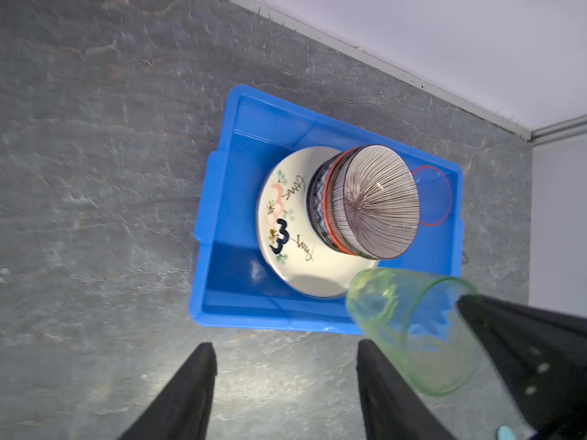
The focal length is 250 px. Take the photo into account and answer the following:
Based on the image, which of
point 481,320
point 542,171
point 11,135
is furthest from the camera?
point 542,171

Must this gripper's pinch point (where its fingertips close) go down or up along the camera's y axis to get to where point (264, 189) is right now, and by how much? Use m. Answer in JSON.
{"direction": "up", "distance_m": 0.088}

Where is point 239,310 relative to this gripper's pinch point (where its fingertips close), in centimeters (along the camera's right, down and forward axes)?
(-5.5, 4.4, 17.9)

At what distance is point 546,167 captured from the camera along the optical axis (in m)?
0.627

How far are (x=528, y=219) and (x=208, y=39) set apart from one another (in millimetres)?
774

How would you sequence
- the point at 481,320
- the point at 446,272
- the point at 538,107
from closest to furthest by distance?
1. the point at 481,320
2. the point at 446,272
3. the point at 538,107

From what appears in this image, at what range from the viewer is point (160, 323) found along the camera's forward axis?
0.316m

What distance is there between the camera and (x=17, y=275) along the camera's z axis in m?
0.264

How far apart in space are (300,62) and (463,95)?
15.49 inches

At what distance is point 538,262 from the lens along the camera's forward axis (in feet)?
1.991

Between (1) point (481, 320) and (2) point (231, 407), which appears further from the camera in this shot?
(2) point (231, 407)

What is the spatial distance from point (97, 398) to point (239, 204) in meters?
0.279

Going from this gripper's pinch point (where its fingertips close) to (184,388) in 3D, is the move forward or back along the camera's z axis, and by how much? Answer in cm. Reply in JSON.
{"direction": "back", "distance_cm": 3.0}

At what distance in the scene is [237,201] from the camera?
0.353m

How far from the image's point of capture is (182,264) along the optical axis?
32.9 centimetres

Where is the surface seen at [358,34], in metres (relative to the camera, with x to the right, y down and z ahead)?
(0.116, -0.313, 0.448)

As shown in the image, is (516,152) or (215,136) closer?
(215,136)

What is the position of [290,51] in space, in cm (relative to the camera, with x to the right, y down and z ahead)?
(-0.6, -26.1, 40.5)

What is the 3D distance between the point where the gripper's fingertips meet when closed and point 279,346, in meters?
0.307

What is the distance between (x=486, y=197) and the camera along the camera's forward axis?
56.8 centimetres

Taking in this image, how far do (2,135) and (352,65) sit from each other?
503mm

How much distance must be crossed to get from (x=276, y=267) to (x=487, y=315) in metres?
0.213

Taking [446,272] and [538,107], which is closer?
[446,272]

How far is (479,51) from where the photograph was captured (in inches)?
18.14

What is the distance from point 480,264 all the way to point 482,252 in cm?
2.6

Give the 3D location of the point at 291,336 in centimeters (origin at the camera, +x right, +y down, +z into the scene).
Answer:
(-0.4, 16.6, 38.2)

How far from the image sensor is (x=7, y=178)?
265 millimetres
